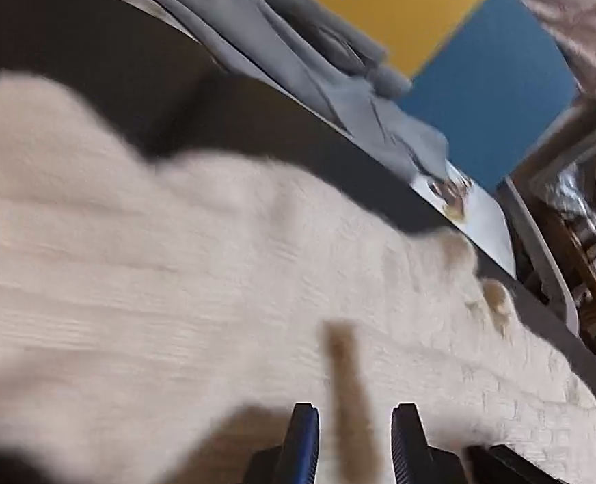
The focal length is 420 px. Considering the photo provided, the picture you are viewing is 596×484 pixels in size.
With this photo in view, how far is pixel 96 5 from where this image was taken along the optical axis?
0.251 metres

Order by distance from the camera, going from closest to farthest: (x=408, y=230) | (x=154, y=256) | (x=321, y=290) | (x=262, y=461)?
1. (x=262, y=461)
2. (x=154, y=256)
3. (x=321, y=290)
4. (x=408, y=230)

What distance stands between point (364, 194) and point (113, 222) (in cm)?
18.8

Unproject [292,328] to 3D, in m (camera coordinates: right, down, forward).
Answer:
(-0.003, 0.036, 0.172)

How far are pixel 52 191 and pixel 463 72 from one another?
0.842 meters

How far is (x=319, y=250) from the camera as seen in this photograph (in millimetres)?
219

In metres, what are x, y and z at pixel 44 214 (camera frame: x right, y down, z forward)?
(-0.095, -0.013, 0.137)

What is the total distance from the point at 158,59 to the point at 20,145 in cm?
13.4

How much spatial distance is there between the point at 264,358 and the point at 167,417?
0.155 ft

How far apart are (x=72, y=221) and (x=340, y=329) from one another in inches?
4.88

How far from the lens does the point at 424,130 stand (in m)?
0.759

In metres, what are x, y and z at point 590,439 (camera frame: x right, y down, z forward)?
(0.238, 0.156, 0.255)

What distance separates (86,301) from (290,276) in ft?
0.310

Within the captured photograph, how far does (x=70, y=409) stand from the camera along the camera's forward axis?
0.101 m

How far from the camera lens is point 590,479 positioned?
0.222m

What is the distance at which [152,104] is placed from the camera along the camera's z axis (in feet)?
0.713

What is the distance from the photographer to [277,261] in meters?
0.196

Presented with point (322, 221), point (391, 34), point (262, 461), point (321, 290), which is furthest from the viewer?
point (391, 34)

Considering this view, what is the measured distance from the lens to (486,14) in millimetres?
725

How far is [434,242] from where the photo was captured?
317 millimetres

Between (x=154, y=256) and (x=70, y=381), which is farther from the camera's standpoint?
(x=154, y=256)

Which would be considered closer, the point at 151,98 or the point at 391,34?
the point at 151,98
